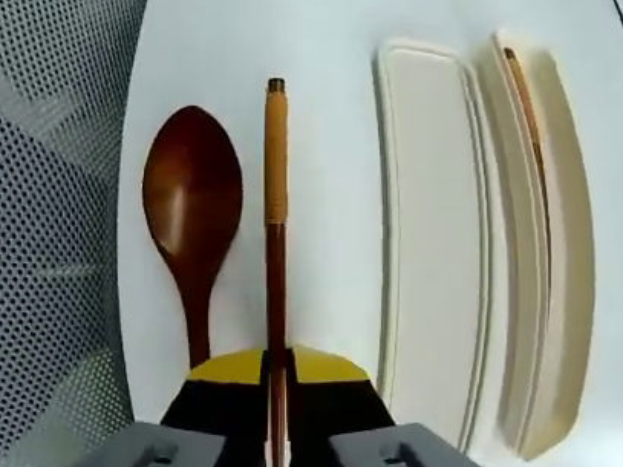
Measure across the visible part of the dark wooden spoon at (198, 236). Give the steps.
Physical size ≈ 3.2 cm
Endpoints: (152, 236), (233, 236)
Apparent size = 233 - 152 = 81 px
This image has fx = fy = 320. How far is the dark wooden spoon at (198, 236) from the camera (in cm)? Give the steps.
Distance = focal length * physical size / apparent size = 320 * 3.2 / 81 = 12.6 cm
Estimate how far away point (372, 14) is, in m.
0.15
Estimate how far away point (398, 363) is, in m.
0.12
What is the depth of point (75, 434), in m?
0.11
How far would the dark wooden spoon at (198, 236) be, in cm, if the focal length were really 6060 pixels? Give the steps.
Distance = focal length * physical size / apparent size = 6060 * 3.2 / 81 = 239.4 cm
